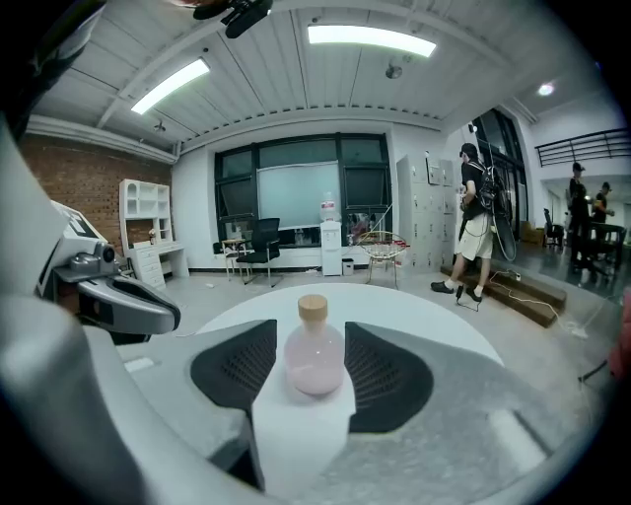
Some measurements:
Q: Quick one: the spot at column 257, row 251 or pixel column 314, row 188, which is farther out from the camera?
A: pixel column 314, row 188
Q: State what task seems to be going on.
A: grasping or moving a bottle
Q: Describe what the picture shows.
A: A fisheye view from a gripper shows a stoppered bottle between its dark pads in front of a round white table, in a bright room with a water dispenser, a black chair, lockers and a few people on the right.
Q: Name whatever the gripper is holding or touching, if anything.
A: a clear bottle with a cork-like stopper
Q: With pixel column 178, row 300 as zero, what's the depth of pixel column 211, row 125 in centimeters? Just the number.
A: 44
